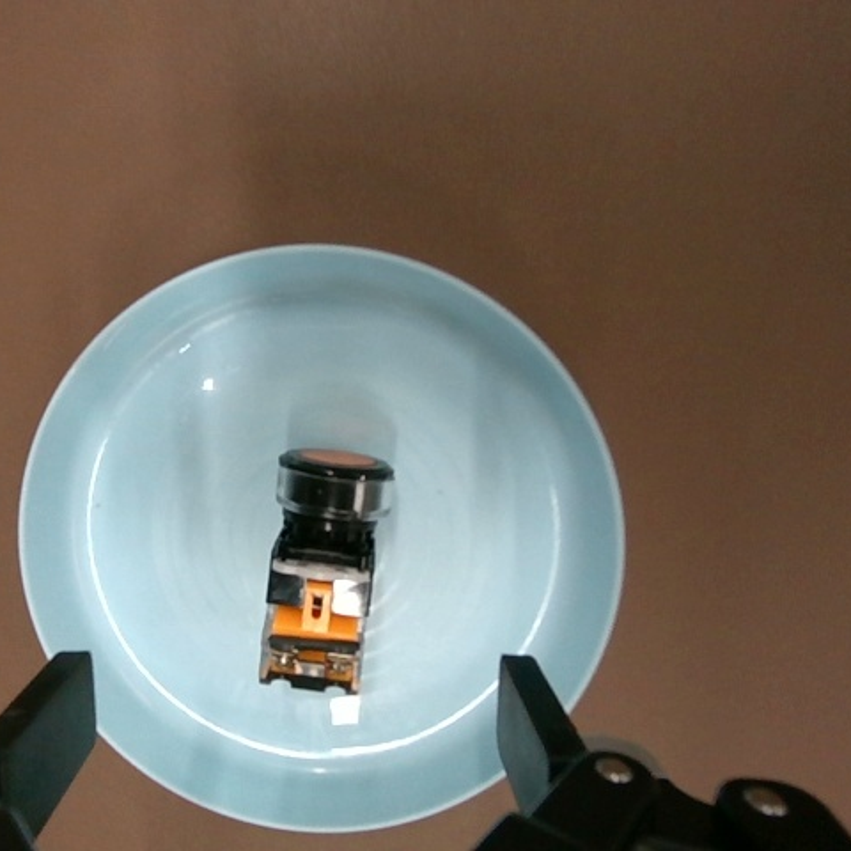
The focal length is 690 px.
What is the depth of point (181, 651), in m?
0.230
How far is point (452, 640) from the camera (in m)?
0.227
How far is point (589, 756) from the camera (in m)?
0.110
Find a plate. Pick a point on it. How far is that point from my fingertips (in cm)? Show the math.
Where the fingertips would meet: pixel (297, 692), depth ≈ 16.4 cm
Plate: pixel (124, 445), depth ≈ 22.2 cm
Forward = object depth − fingertip depth = 22.2 − 16.4 = 5.8 cm
Right of the fingertips ≈ -5.9 cm
Down from the fingertips ≈ -5.8 cm
Total distance = √(forward² + right² + down²) = √(5.8² + (-5.9)² + (-5.8)²) = 10.1 cm
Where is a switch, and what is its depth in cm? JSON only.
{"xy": [327, 568], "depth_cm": 19.5}
